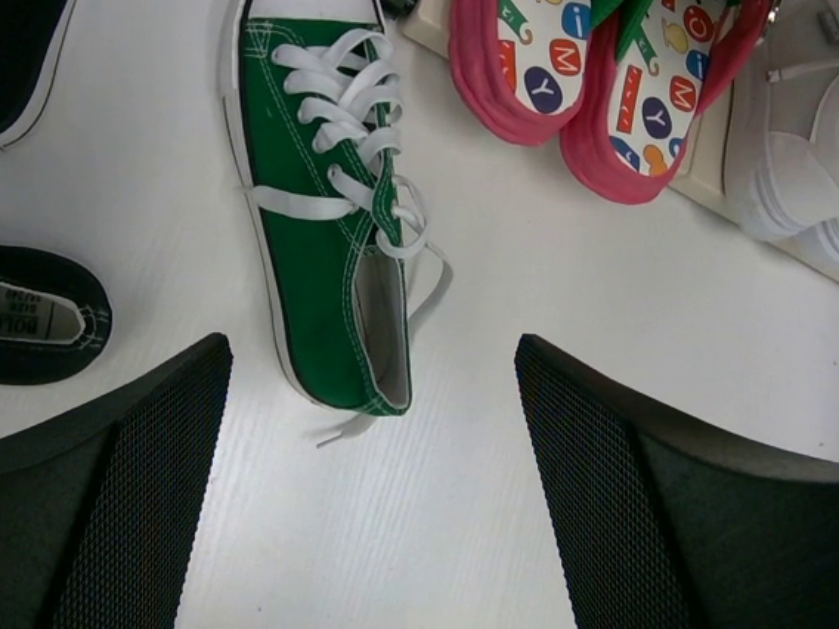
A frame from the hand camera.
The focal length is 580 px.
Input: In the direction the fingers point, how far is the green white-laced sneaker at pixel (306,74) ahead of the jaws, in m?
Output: 0.173
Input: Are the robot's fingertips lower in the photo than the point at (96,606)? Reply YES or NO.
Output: NO.
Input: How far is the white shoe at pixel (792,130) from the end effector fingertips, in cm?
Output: 37.8
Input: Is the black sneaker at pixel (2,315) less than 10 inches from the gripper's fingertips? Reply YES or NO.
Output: YES.
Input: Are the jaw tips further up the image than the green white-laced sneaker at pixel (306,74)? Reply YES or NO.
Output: NO.
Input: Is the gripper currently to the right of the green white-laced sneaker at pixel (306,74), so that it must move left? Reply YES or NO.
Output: YES.
